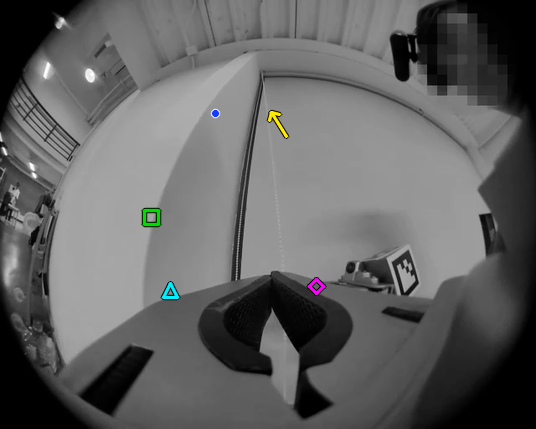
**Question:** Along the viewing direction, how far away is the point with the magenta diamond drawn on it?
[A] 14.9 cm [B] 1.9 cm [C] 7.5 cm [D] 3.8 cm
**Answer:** [C] 7.5 cm

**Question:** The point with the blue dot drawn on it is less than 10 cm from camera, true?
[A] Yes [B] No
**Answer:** [B] No

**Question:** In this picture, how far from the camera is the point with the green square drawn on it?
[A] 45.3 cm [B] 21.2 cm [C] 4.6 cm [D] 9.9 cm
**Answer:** [D] 9.9 cm

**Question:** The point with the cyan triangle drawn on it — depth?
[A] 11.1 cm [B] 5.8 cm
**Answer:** [A] 11.1 cm

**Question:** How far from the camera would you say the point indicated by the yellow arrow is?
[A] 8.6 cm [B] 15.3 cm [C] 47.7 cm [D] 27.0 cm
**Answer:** [C] 47.7 cm

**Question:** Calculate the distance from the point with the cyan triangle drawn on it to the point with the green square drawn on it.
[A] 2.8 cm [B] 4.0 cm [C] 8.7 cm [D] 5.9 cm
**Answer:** [C] 8.7 cm

